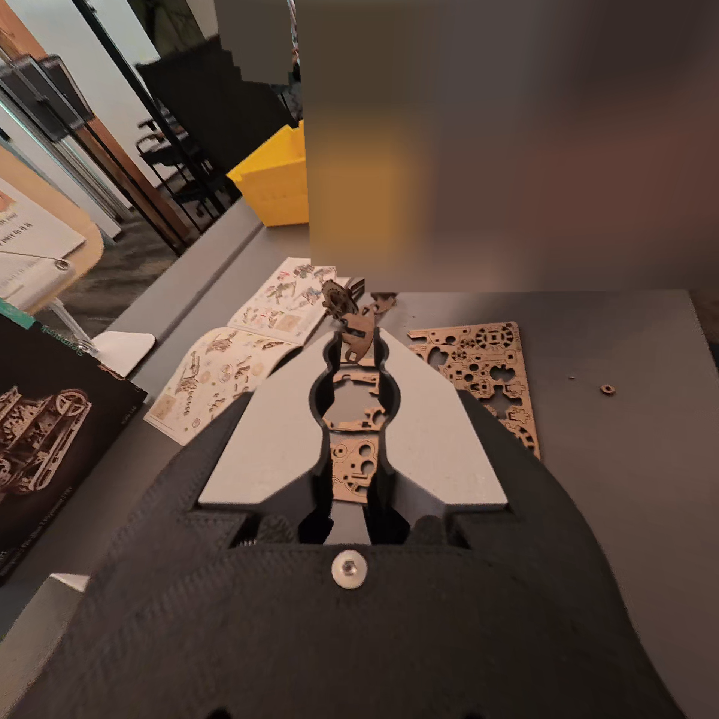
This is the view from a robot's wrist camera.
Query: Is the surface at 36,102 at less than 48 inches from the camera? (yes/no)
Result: no
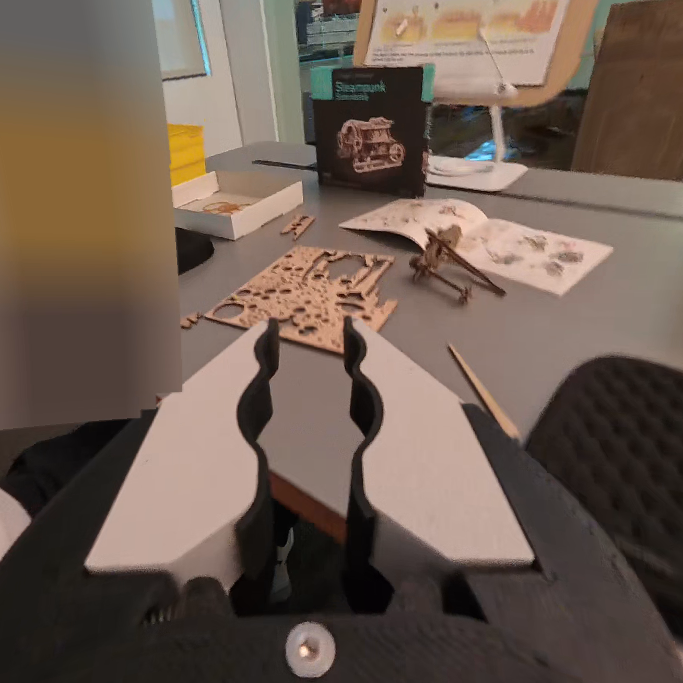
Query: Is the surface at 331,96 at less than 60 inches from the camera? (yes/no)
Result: yes
